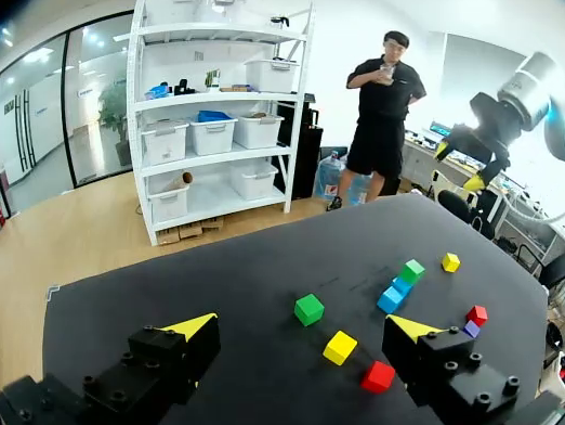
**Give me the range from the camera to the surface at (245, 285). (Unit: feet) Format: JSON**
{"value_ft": 1.1}

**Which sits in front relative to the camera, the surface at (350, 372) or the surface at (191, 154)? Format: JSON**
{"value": "surface at (350, 372)"}

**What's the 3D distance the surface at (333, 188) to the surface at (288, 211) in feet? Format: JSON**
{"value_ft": 1.7}

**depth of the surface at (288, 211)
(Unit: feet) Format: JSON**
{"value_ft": 6.3}

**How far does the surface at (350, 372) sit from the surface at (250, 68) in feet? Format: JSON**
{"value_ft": 5.5}

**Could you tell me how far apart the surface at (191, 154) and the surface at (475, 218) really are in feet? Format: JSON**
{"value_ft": 6.6}

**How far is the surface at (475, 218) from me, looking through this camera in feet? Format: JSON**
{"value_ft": 4.0}

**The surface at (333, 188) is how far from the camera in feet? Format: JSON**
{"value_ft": 7.0}

